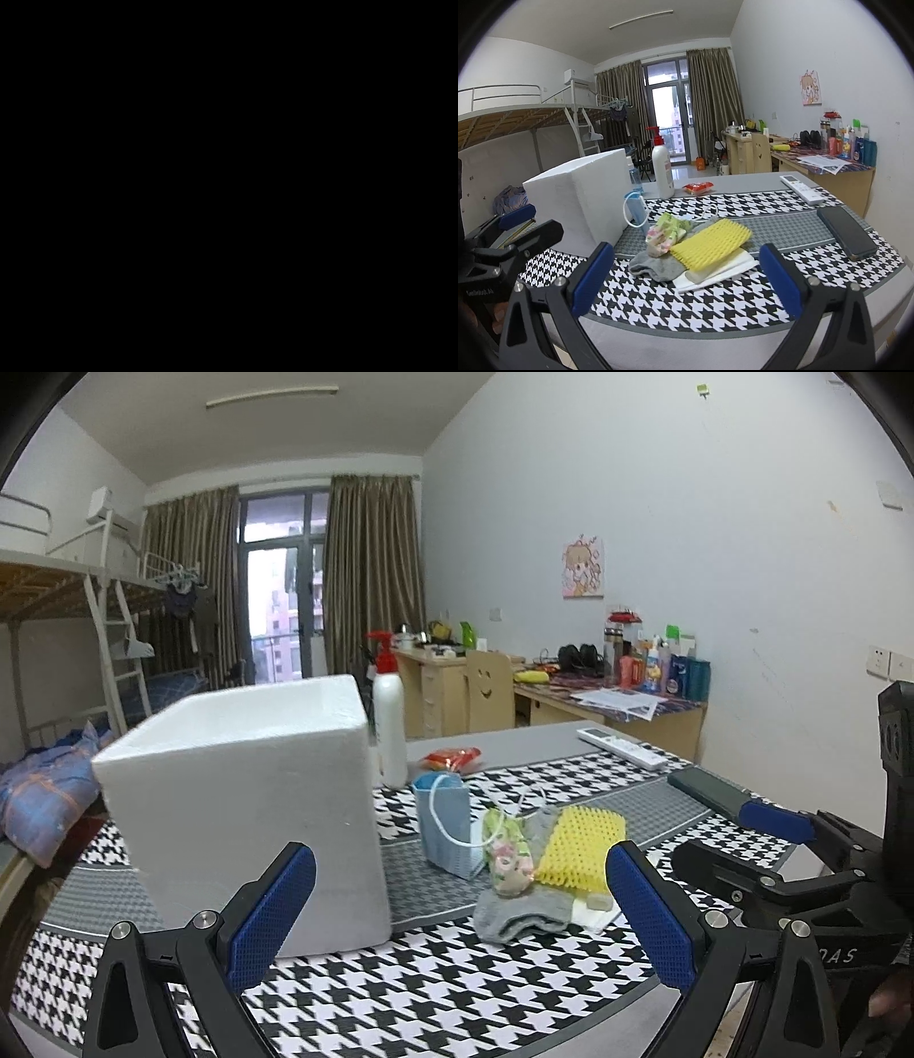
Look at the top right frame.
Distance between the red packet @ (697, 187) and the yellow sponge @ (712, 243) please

251 millimeters

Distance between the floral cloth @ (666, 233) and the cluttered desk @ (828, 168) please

744 millimeters

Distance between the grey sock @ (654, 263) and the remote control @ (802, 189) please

388 millimeters

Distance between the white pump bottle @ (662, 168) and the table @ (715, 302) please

351 millimeters

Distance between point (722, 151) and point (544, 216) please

3153 millimeters

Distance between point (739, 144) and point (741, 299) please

2017 millimeters

